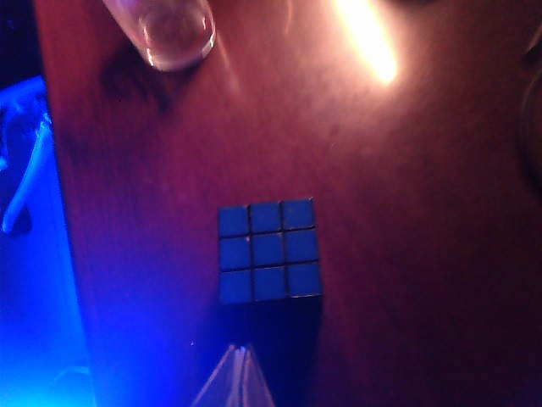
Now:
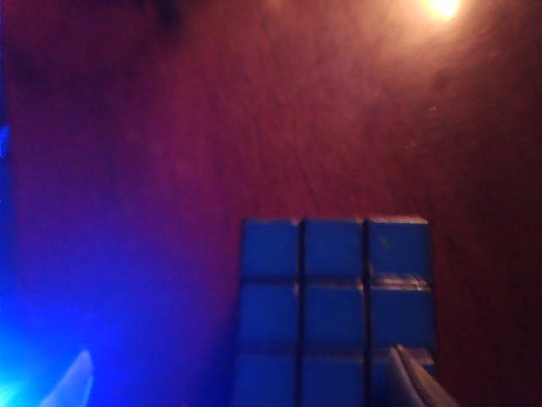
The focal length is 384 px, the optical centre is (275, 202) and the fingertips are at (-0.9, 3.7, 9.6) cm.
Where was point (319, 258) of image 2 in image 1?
[258, 222]
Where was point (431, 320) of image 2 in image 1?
[315, 243]
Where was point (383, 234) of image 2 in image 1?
[289, 206]
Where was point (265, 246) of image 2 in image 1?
[230, 220]
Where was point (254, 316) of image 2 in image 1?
[227, 254]
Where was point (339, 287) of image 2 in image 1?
[269, 234]
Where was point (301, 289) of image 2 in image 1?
[250, 238]
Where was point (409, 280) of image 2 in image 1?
[302, 226]
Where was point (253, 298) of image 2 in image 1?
[226, 246]
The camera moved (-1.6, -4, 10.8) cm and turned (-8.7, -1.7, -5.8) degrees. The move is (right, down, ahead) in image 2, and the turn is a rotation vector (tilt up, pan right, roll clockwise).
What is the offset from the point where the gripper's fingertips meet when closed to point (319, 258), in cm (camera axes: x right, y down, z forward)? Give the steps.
In image 1: (258, 222)
Lens distortion: small
With the camera's turn undone = (258, 222) rotated by (8.7, 1.7, 5.8) degrees = (270, 162)
Shift in y = 162 - 258 = -96 px
Pixels from centre = 162 - 202 = -40 px
Depth = (focal length * move down - pixels from centre * move ahead) / shift = (384 * (-4) - (-40) * 10.8) / (-96) = (-1536 - (-432)) / (-96) = -1104 / (-96) = 11.5 cm
Right of the camera = (x - centre x) * depth / focal length = (319 - 275) * 11.5 / 384 = 1.3 cm
Down from the camera = (y - centre y) * depth / focal length = (258 - 202) * 11.5 / 384 = 1.7 cm
From the fingertips = (right, down, depth) - fingertips = (1.3, 1.7, 11.5) - (-0.9, 3.7, 9.6) = (2.2, -2.0, 1.9) cm
Would closing now pinch that exact spot? no
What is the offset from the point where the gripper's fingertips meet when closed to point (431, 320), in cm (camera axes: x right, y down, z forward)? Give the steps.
In image 1: (315, 243)
Lens distortion: small
With the camera's turn undone = (315, 243) rotated by (8.7, 1.7, 5.8) degrees = (325, 189)
Shift in y = 189 - 320 = -131 px
Pixels from centre = 189 - 202 = -13 px
Depth = (focal length * move down - pixels from centre * move ahead) / shift = (384 * (-4) - (-13) * 10.8) / (-131) = (-1536 - (-140.4)) / (-131) = -1395.6 / (-131) = 10.7 cm
Right of the camera = (x - centre x) * depth / focal length = (431 - 275) * 10.7 / 384 = 4.3 cm
Down from the camera = (y - centre y) * depth / focal length = (320 - 202) * 10.7 / 384 = 3.3 cm
From the fingertips = (right, down, depth) - fingertips = (4.3, 3.3, 10.7) - (-0.9, 3.7, 9.6) = (5.2, -0.4, 1.1) cm
Would closing now pinch that exact spot? no
